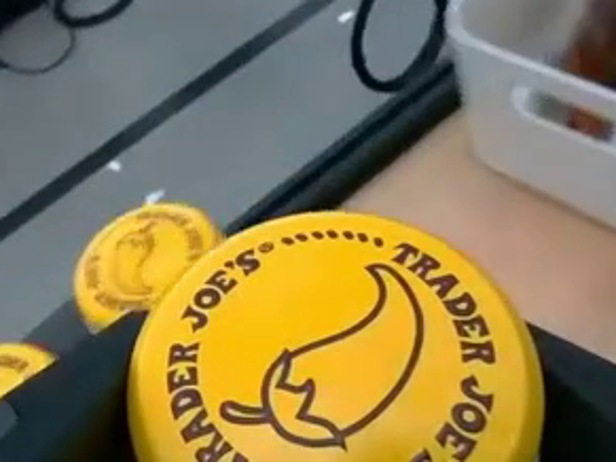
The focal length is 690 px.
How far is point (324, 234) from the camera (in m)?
0.088
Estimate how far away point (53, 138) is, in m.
1.795
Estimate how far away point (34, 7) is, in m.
2.200
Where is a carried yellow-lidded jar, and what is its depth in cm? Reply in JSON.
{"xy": [339, 386], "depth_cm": 7.5}
